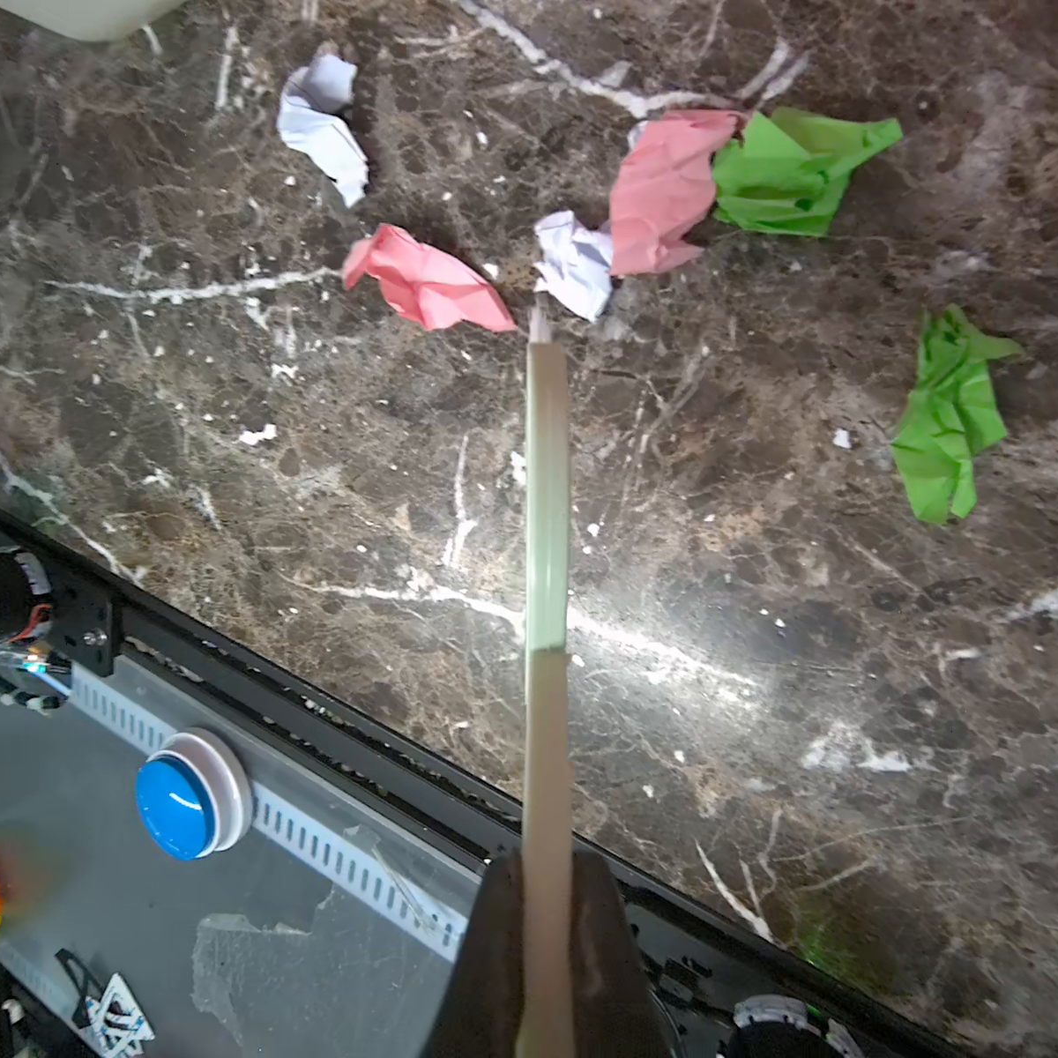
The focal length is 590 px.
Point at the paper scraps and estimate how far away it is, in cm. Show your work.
Position in the image: (662, 192)
Edges: (619, 174), (712, 206)
Size in pixels = sqrt((712 - 619)^2 + (206 - 174)^2) = 98 px
Real size ≈ 4.0 cm
Distance = focal length * real size / size in pixels = 590 * 4.0 / 98 = 24.1 cm
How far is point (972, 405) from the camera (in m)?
0.217
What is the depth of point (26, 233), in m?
0.417
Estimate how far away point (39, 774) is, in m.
0.542
